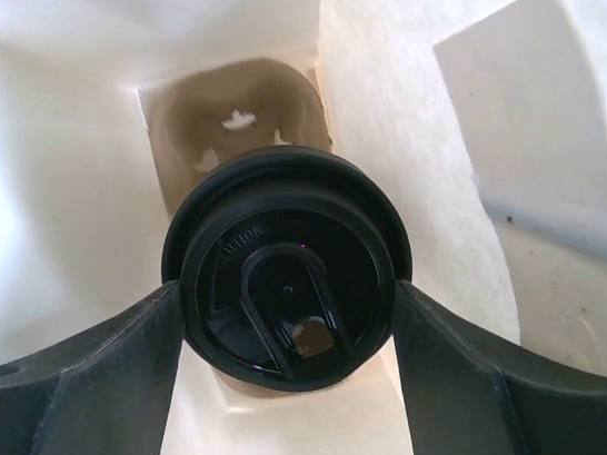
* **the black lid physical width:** 0.076 meters
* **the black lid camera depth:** 0.133 meters
